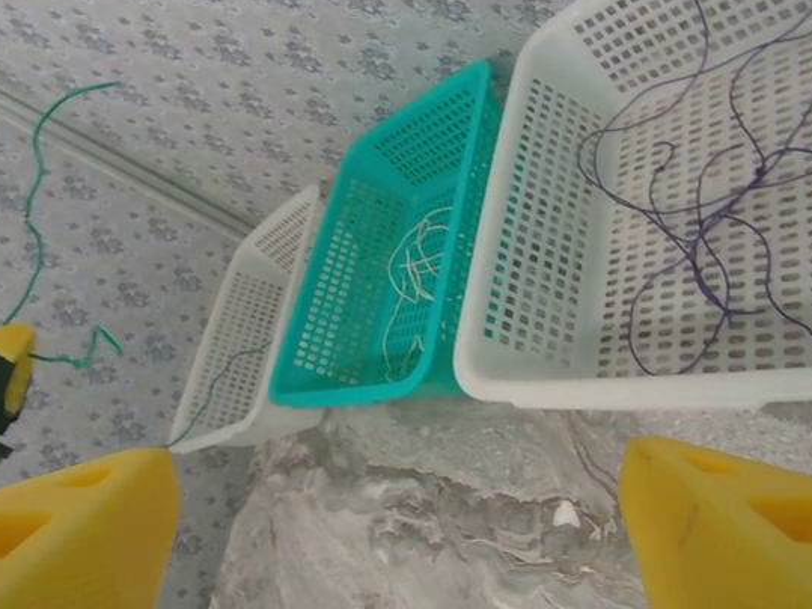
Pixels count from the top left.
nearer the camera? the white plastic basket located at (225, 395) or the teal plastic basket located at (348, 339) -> I'd say the teal plastic basket.
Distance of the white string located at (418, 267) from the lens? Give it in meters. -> Around 0.70 m.
